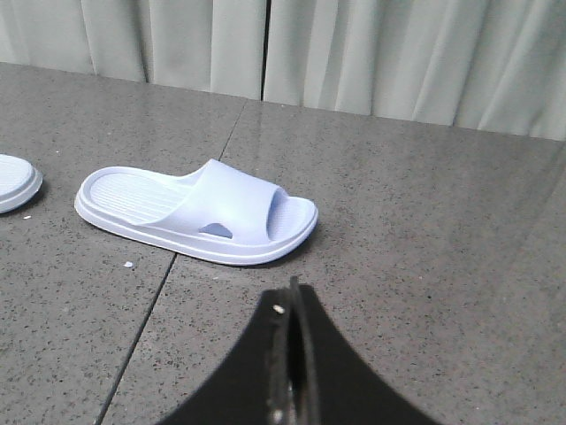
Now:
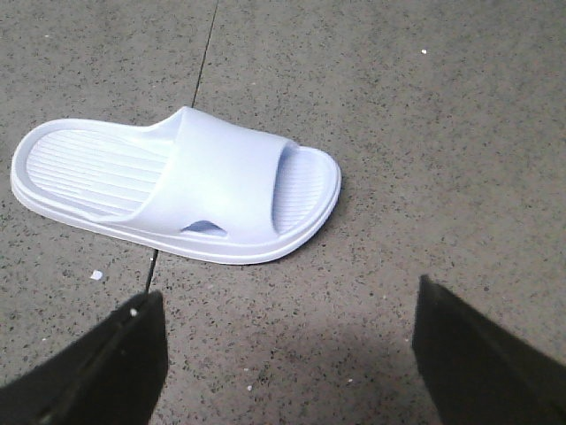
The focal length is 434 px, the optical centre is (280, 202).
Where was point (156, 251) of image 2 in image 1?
[175, 254]
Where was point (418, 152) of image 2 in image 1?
[377, 215]
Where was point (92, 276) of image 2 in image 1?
[125, 265]
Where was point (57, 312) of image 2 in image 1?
[95, 284]
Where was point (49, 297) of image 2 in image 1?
[90, 275]
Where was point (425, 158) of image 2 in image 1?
[382, 219]
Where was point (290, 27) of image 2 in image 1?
[285, 142]
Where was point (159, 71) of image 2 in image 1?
[189, 157]
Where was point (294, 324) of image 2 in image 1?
hidden
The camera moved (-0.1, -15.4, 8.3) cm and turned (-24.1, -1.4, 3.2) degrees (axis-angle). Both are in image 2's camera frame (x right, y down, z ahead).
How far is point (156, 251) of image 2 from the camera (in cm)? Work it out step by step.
In image 1: (175, 254)
Lens distortion: small
Corrected for the turn = (175, 254) rotated by (24.1, 1.4, -3.2) degrees = (181, 73)
Shift in y = 73 - 251 = -178 px
Pixels from centre = 73 - 202 = -129 px
Depth = (focal length * move down - pixels from centre * move ahead) / shift = (434 * (-15.4) - (-129) * 8.3) / (-178) = (-6683.6 - (-1070.7)) / (-178) = -5612.9 / (-178) = 31.5 cm
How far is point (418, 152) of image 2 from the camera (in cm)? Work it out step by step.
In image 1: (377, 215)
Lens distortion: small
Corrected for the turn = (377, 215) rotated by (24.1, 1.4, -3.2) degrees = (392, 16)
Shift in y = 16 - 152 = -136 px
Pixels from centre = 16 - 202 = -186 px
Depth = (focal length * move down - pixels from centre * move ahead) / shift = (434 * (-15.4) - (-186) * 8.3) / (-136) = (-6683.6 - (-1543.8)) / (-136) = -5139.8 / (-136) = 37.8 cm
